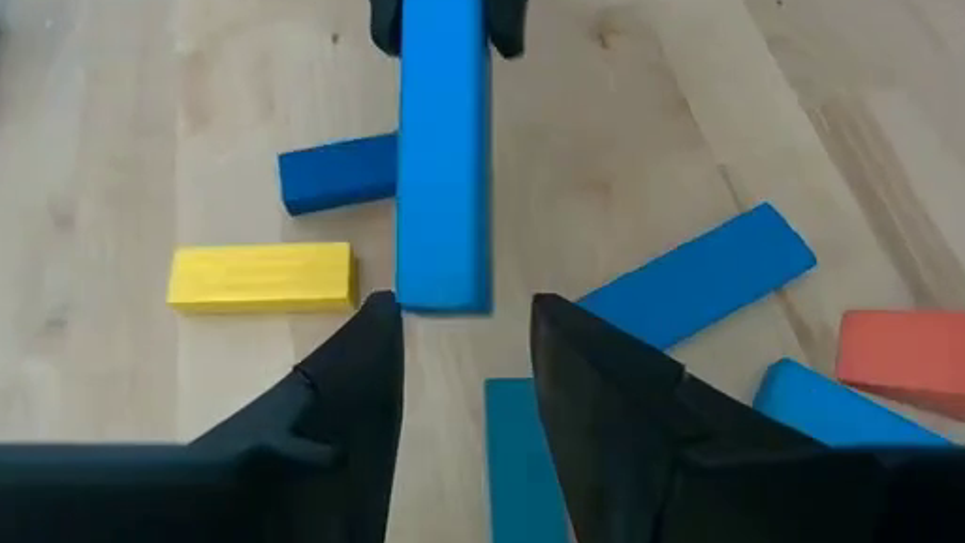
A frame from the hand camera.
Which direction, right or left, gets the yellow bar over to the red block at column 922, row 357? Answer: Right.
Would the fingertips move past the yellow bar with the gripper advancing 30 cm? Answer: Yes.
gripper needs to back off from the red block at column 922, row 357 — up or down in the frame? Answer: Up.
